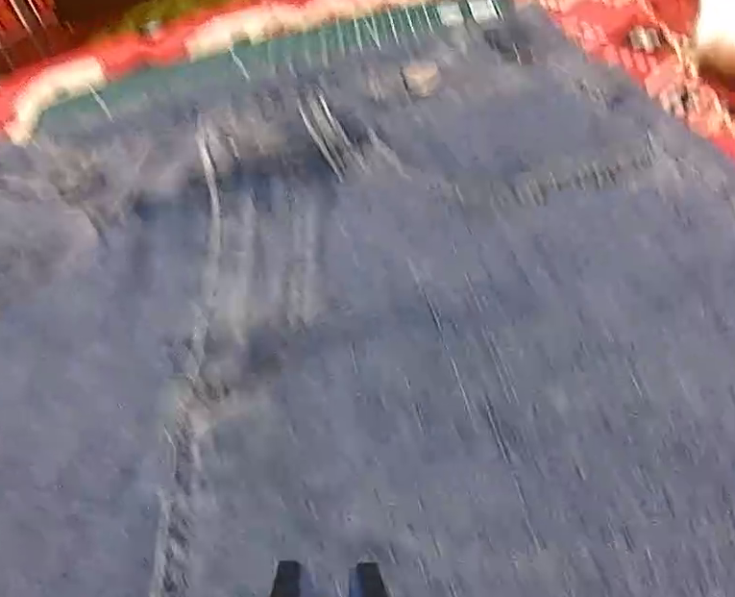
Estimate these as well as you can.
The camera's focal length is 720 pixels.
**Question:** Determine whether point (x=41, y=148) is positioned farther from the camera than point (x=156, y=442). Yes or no?
**Answer:** yes

**Question:** Determine whether point (x=6, y=534) is positioned farther from the camera than point (x=527, y=87). Yes or no?
**Answer:** no

**Question:** Determine whether point (x=355, y=335) is positioned farther from the camera than point (x=492, y=561). Yes or no?
**Answer:** yes

